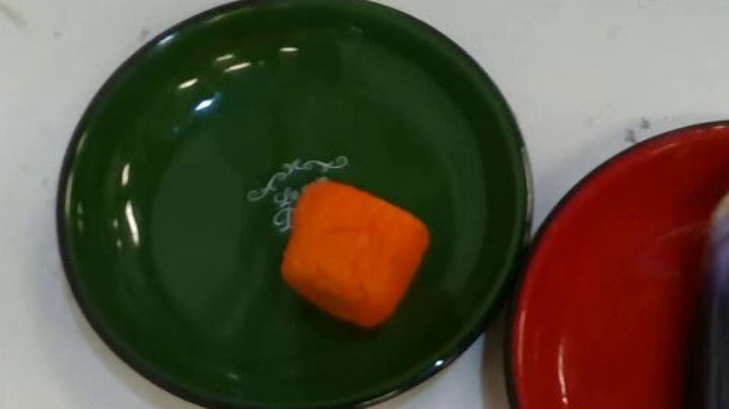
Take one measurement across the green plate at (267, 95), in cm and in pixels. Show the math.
True size ≈ 22.1 cm
Edge pixels: (58, 205), (530, 205)
Apparent size = 530 − 58 = 472 px
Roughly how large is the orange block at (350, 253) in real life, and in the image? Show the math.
True size ≈ 5.8 cm
Edge pixels: (293, 225), (410, 283)
Apparent size = √((410 − 293)² + (283 − 225)²) = 131 px
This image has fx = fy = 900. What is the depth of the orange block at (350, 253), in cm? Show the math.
Distance from the camera = focal length × true size ÷ apparent size = 900 × 5.8 ÷ 131 = 39.8 cm
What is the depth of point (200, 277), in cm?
44.0
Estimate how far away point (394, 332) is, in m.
0.431
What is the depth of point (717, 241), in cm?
41.9
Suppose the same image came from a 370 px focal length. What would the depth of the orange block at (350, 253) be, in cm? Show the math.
Distance from the camera = focal length × true size ÷ apparent size = 370 × 5.8 ÷ 131 = 16.4 cm
